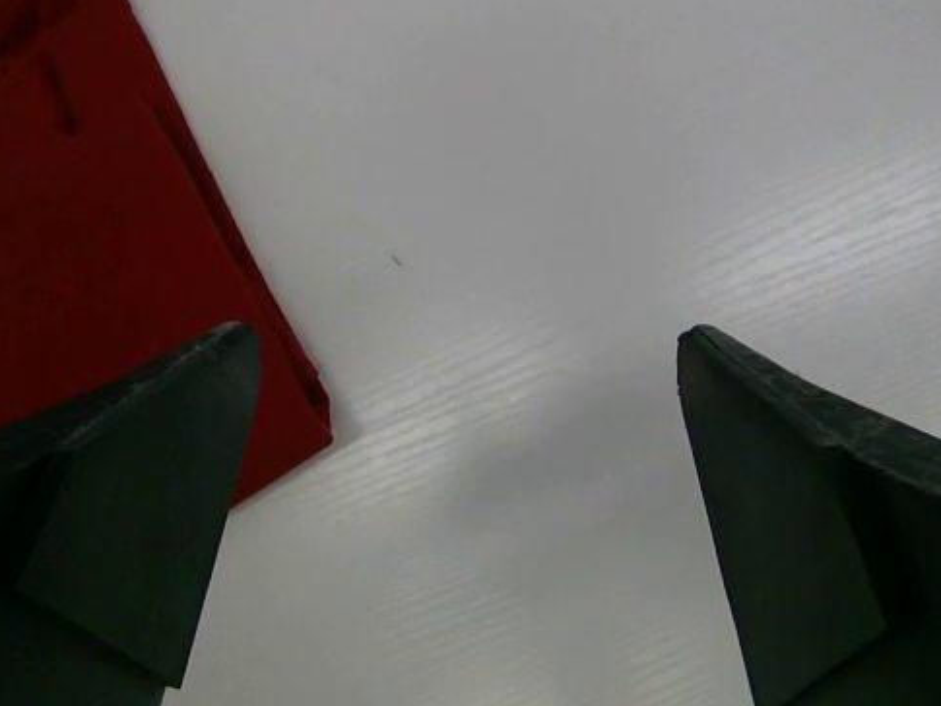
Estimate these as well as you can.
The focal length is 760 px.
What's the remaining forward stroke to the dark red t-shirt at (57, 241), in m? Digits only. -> 0.127
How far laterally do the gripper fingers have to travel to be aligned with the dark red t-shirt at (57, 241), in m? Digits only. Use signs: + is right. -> -0.183
